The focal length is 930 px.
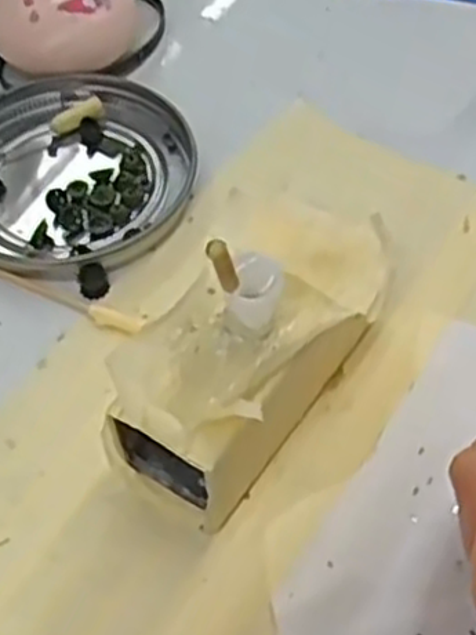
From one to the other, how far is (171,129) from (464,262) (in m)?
0.104

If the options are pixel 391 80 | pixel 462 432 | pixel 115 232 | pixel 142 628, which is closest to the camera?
pixel 142 628

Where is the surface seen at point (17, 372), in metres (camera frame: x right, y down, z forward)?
(-0.061, 0.015, 0.258)

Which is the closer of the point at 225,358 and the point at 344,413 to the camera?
the point at 225,358

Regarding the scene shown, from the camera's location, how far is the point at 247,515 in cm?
22.8

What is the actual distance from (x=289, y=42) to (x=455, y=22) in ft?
0.196

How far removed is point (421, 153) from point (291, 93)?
0.166 feet

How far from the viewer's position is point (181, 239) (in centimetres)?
28.6

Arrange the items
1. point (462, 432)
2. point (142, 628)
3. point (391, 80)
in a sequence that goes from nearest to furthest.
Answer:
point (142, 628)
point (462, 432)
point (391, 80)

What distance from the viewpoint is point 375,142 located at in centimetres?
30.8

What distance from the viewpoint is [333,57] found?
1.107ft

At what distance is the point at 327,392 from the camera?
251mm

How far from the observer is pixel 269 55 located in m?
0.337

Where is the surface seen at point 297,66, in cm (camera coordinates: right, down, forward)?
(2.0, -8.6, 33.5)

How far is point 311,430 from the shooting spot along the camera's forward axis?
0.802 ft

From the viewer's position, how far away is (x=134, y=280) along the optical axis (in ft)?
0.908

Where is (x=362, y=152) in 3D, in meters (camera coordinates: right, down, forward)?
(0.039, -0.052, 0.304)

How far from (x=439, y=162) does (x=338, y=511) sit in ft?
0.423

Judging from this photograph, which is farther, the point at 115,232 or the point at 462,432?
the point at 115,232

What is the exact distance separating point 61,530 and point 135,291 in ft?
0.252

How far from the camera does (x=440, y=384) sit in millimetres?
250

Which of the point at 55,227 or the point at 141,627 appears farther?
the point at 55,227

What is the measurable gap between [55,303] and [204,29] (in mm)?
126
